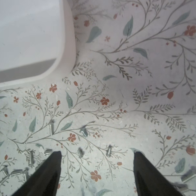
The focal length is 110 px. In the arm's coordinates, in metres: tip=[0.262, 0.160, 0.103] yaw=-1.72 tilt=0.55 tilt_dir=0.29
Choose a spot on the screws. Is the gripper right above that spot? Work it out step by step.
Screws: at (50, 129)
Going straight down, the gripper lands at: (111, 129)
Offset right in the picture ≈ -0.115 m
Offset up in the picture ≈ -0.005 m
Picture right, in the arm's axes = (cos(yaw), sin(yaw)) = (cos(-1.72), sin(-1.72)) = (-0.149, -0.989)
Picture up, in the arm's axes = (-sin(yaw), cos(yaw)) = (0.989, -0.149)
Move = offset right · picture right + offset up · picture up = -0.115 · (-0.149, -0.989) + (-0.005) · (0.989, -0.149) = (0.012, 0.114) m
Goal = tip + move = (0.262, 0.160) + (0.012, 0.114) = (0.274, 0.274) m
Distance to move = √(0.012² + 0.114²) = 0.115 m
Lined up (within 0.02 m)? 0.115 ≥ 0.02, so no
